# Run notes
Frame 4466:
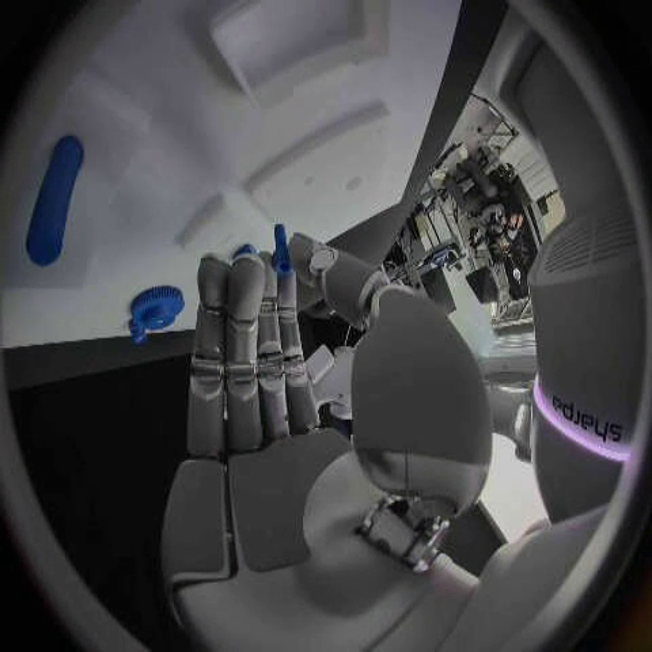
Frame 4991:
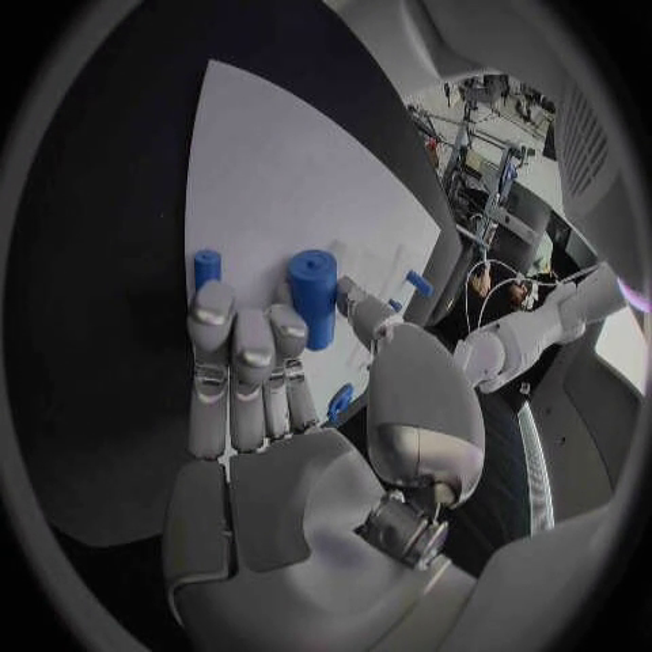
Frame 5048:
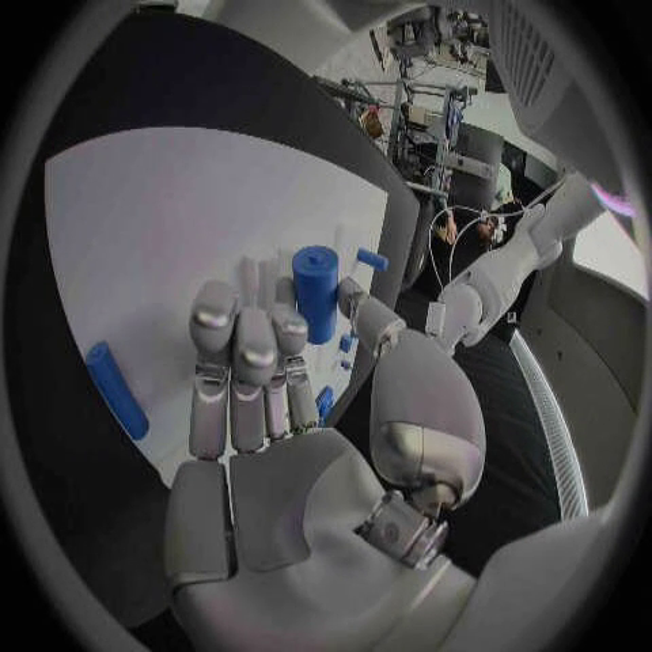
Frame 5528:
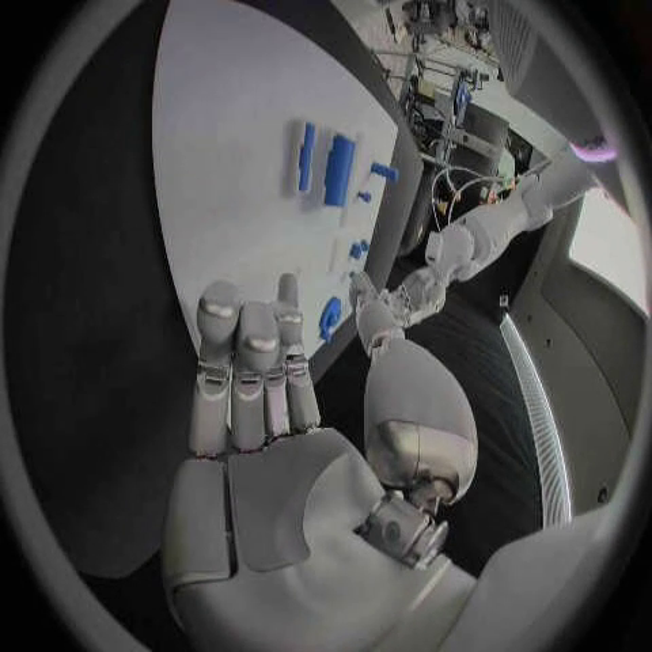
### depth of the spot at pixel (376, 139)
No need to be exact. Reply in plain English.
The distance from the camera to the spot at pixel (376, 139) is 217 millimetres.

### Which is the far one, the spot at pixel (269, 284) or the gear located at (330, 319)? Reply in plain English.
Of the spot at pixel (269, 284) and the gear located at (330, 319), the more distant from the viewpoint is the gear located at (330, 319).

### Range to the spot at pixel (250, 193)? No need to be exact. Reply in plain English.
The picture puts the spot at pixel (250, 193) at a depth of 125 millimetres.

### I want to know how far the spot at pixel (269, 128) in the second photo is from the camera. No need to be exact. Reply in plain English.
The depth of the spot at pixel (269, 128) in the second photo is 71 millimetres.

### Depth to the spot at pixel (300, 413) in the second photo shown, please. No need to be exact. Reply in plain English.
The scene depth at the spot at pixel (300, 413) in the second photo shown is 106 millimetres.

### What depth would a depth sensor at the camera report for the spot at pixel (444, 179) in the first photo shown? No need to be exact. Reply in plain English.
Measured from the camera, the spot at pixel (444, 179) in the first photo shown is 1622 millimetres away.

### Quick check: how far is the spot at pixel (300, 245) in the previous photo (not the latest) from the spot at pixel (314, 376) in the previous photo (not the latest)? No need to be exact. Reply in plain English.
A straight line from the spot at pixel (300, 245) in the previous photo (not the latest) to the spot at pixel (314, 376) in the previous photo (not the latest) would be 160 millimetres long.

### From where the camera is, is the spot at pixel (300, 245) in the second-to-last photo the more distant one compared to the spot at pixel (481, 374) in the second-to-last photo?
Nope

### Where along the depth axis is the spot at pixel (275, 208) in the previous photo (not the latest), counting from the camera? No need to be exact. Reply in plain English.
The camera sees the spot at pixel (275, 208) in the previous photo (not the latest) at a depth of 118 millimetres.

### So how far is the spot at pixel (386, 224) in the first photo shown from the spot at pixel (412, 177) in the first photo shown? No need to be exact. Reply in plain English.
The spot at pixel (386, 224) in the first photo shown and the spot at pixel (412, 177) in the first photo shown sit about 106 millimetres from each other.

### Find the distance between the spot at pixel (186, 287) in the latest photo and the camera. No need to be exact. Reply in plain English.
The camera is separated from the spot at pixel (186, 287) in the latest photo by 115 millimetres.

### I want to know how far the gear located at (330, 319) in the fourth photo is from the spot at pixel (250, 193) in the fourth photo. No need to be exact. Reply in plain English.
Between the gear located at (330, 319) in the fourth photo and the spot at pixel (250, 193) in the fourth photo, the distance is 253 millimetres.

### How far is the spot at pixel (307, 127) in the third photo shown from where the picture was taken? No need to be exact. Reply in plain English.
The range from the camera to the spot at pixel (307, 127) in the third photo shown is 110 millimetres.

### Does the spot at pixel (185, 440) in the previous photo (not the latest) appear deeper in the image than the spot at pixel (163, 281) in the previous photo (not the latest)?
Yep

